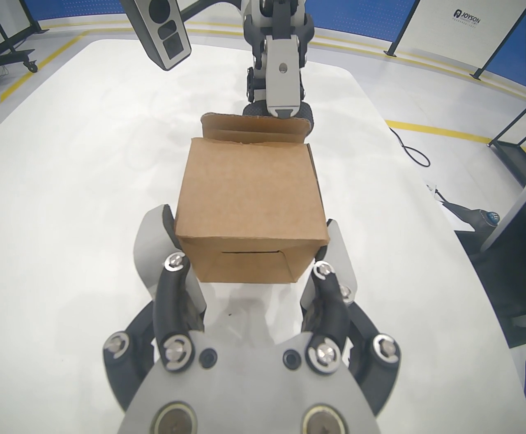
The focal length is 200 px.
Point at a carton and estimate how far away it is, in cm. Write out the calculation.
Position in the image: (251, 197)
Opposite edges: (177, 208), (324, 216)
Size in the image = √((324 − 177)² + (216 − 208)²) = 147 px
True size ≈ 7.7 cm
Distance from the camera = focal length × true size / size in the image = 200 × 7.7 / 147 = 10.5 cm
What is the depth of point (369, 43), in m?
2.390
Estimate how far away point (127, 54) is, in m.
0.363
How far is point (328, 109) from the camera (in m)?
0.339
